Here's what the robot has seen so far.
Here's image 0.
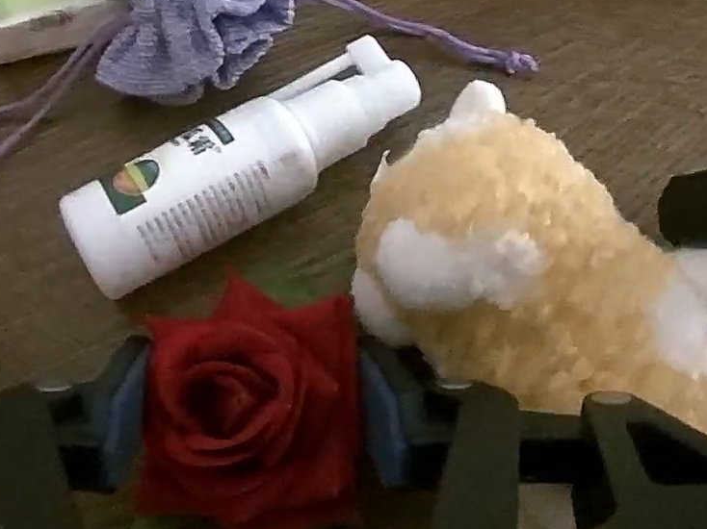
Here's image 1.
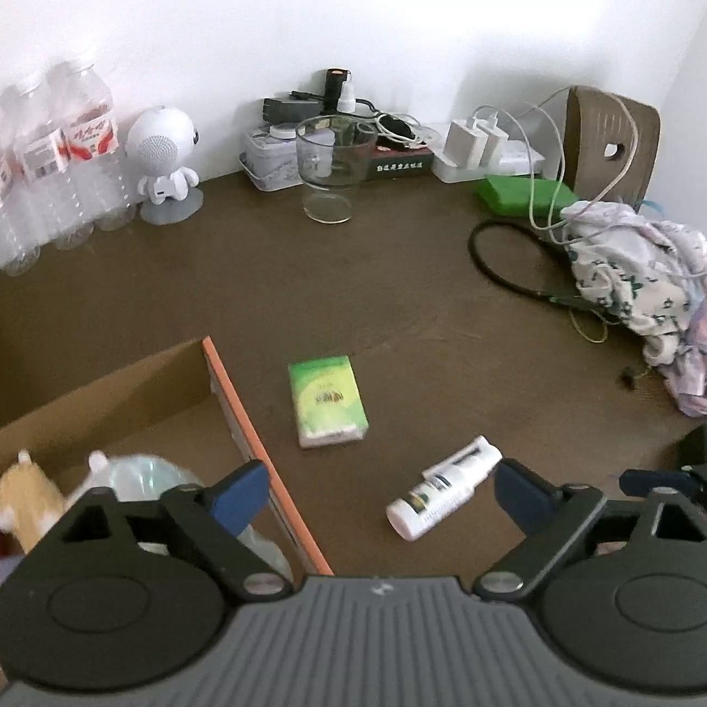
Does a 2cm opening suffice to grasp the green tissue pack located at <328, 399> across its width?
no
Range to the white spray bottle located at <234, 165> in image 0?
approximately 17.0cm
